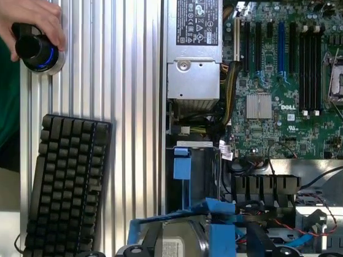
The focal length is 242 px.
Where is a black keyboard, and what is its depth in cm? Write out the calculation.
Position in the image: (66, 187)
Edges: (31, 195), (99, 205)
Span in pixels = √((99 - 31)² + (205 - 195)²) = 69 px
True span ≈ 12.1 cm
Distance from the camera = focal length × true span / span in pixels = 242 × 12.1 / 69 = 42.4 cm
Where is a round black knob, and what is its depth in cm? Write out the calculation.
Position in the image: (38, 51)
Edges: (22, 61), (47, 36)
Span in pixels = √((47 - 22)² + (61 - 36)²) = 35 px
True span ≈ 6.0 cm
Distance from the camera = focal length × true span / span in pixels = 242 × 6.0 / 35 = 41.5 cm
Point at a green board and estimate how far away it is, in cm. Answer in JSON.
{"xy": [296, 77], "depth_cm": 42.5}
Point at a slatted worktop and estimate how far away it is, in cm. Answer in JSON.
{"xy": [131, 77], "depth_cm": 45.3}
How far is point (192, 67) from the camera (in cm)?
28.5
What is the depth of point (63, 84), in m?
0.453
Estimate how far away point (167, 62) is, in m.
0.283
